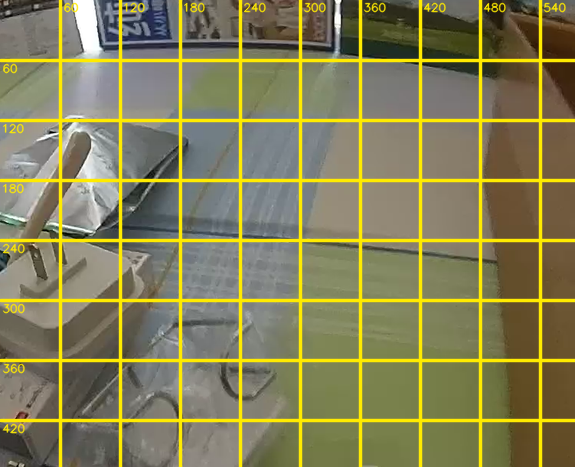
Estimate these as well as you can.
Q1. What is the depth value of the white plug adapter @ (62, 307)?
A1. 217mm

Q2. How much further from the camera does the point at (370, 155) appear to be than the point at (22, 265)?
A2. 186mm

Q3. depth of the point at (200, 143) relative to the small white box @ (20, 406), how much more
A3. 233mm

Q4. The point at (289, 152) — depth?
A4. 425mm

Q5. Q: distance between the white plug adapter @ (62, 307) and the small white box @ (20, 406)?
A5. 45mm

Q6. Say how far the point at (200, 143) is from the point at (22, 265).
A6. 223mm

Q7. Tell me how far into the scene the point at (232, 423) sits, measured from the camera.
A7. 211mm

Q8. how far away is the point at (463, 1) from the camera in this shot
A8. 532mm

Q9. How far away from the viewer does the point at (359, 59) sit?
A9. 592mm

